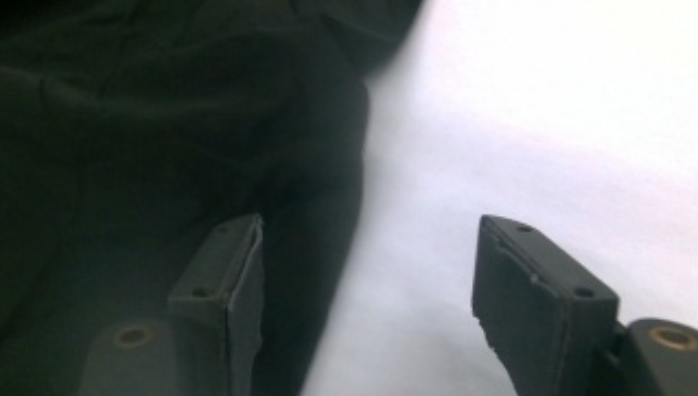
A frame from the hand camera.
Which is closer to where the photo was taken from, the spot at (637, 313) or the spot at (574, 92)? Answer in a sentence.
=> Of the spot at (637, 313) and the spot at (574, 92), the camera is closer to the spot at (637, 313).
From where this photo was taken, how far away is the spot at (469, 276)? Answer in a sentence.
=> The estimated depth of the spot at (469, 276) from the camera is 14 cm.
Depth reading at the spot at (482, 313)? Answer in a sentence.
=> From the viewpoint of this photo, the spot at (482, 313) is 10 cm away.
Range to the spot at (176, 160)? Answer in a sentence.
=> The spot at (176, 160) appears at a camera distance of 15 cm.
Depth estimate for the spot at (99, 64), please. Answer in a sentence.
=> From where the picture was taken, the spot at (99, 64) is about 18 cm away.
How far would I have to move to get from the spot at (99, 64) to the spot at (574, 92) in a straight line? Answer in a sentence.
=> The actual distance between the spot at (99, 64) and the spot at (574, 92) is close to 18 cm.
